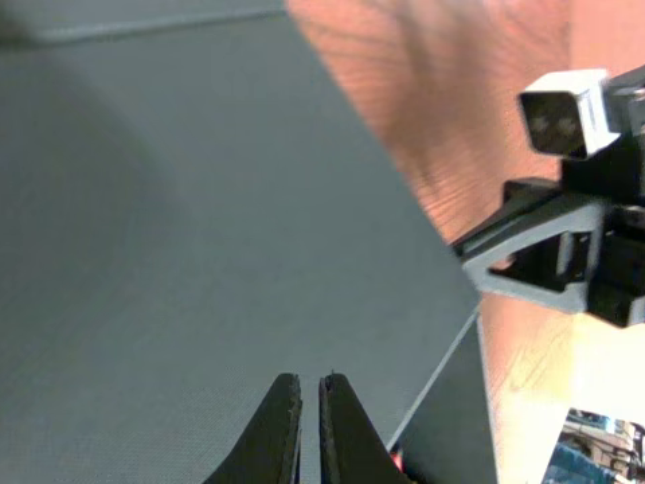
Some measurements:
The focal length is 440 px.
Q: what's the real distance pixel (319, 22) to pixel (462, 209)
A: Approximately 0.242 m.
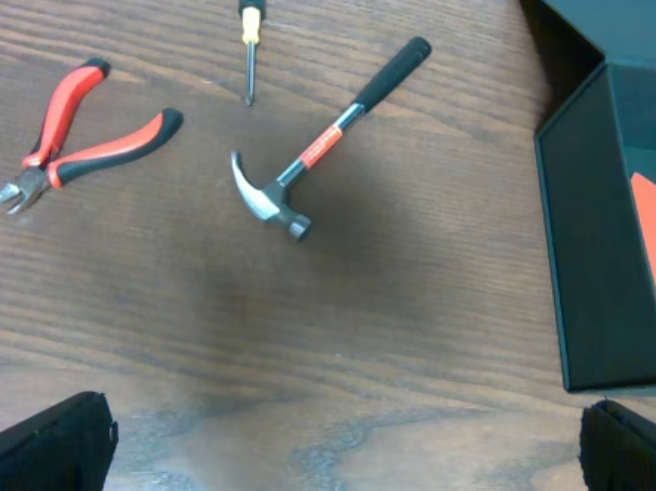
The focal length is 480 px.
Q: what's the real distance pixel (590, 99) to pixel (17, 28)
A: Approximately 0.362 m.
